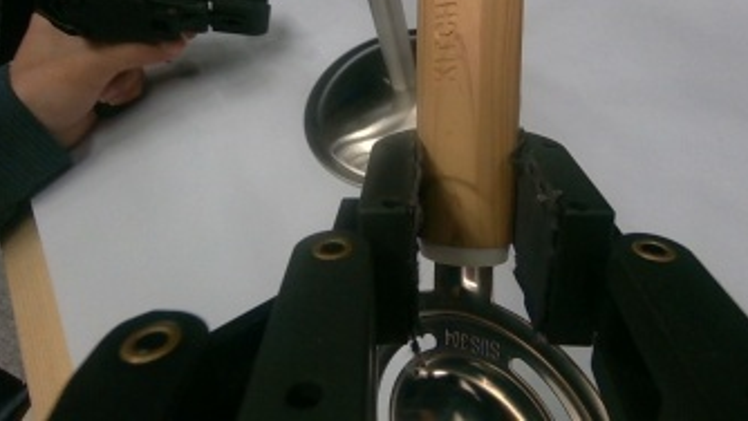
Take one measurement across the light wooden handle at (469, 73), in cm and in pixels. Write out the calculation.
Actual size ≈ 2.0 cm
Edges: (418, 72), (519, 75)
Size in the image = √((519 − 418)² + (75 − 72)²) = 101 px
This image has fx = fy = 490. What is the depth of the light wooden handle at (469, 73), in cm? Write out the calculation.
Distance = focal length × actual size ÷ size in the image = 490 × 2.0 ÷ 101 = 9.7 cm
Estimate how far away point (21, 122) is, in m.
0.31
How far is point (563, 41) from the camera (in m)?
0.35
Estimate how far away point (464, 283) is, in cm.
9.4
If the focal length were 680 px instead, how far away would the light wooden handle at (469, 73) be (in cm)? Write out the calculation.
Distance = focal length × actual size ÷ size in the image = 680 × 2.0 ÷ 101 = 13.5 cm
